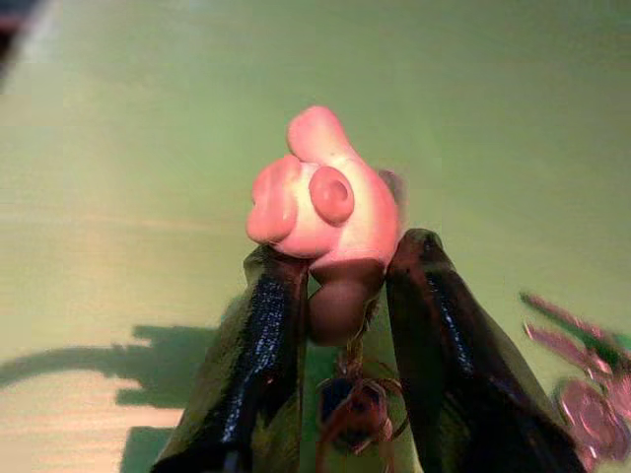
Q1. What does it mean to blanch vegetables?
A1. Briefly boil, then chill in ice water

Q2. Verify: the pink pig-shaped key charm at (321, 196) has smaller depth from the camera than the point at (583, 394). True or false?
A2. True.

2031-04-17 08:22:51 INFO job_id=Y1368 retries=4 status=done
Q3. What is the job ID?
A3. Y1368

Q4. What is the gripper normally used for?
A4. Grasping and holding objects

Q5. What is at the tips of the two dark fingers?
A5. A smooth pink animal-like figure

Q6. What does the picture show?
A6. A dark two-fingered gripper holds a rounded pink figure over a pale greenish surface, with some metallic items at the lower right.

